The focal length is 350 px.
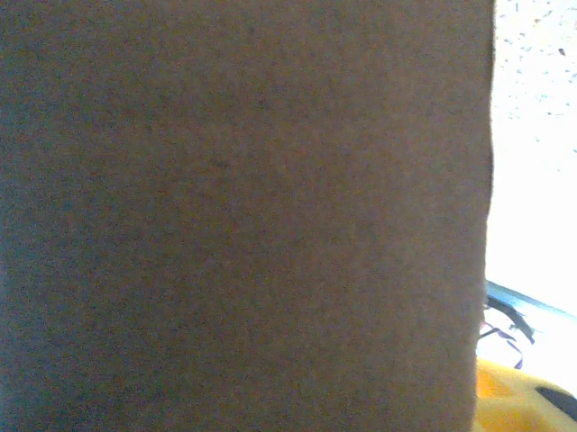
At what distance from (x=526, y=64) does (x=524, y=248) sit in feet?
0.58

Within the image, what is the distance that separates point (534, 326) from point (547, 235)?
22.8 centimetres

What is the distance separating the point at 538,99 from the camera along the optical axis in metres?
0.15

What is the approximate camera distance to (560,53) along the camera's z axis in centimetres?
13.0

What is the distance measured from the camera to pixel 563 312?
311 mm

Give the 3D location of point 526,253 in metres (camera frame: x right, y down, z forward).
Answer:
(0.186, 0.027, 0.275)

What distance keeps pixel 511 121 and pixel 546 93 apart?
1.13 inches

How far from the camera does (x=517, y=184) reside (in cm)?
21.4

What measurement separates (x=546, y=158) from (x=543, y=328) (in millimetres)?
291

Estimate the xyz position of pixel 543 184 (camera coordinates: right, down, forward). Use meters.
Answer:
(0.142, -0.020, 0.196)

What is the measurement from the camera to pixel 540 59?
0.14 m

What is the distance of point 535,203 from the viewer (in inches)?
8.47

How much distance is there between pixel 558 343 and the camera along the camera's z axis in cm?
38.3

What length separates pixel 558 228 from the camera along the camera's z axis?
0.22m

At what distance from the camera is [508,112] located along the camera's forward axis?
173 millimetres

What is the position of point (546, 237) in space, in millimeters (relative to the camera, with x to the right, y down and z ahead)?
(173, 12, 235)
